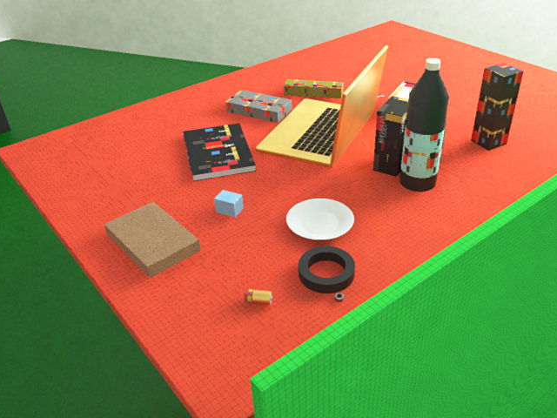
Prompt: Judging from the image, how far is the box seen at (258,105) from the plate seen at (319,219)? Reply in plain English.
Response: Going straight from the box seen at (258,105) to the plate seen at (319,219) covers 1.8 ft.

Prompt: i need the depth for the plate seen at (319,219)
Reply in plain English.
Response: The plate seen at (319,219) is at a depth of 4.1 ft.

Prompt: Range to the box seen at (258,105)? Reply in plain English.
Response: From the lens, the box seen at (258,105) is about 5.4 ft away.

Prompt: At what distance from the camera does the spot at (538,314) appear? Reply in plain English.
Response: The depth of the spot at (538,314) is 3.4 ft.

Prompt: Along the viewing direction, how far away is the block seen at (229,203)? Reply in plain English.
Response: The image puts the block seen at (229,203) at a depth of 4.1 ft.

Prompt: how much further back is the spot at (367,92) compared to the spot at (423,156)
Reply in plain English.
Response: Seen from the camera, the spot at (367,92) lies further off than the spot at (423,156) by about 0.7 ft.

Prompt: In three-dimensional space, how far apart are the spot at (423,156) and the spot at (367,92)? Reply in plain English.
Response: Going straight from the spot at (423,156) to the spot at (367,92) covers 1.0 ft.

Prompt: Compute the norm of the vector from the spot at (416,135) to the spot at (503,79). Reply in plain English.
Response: The distance of the spot at (416,135) from the spot at (503,79) is about 1.0 ft.

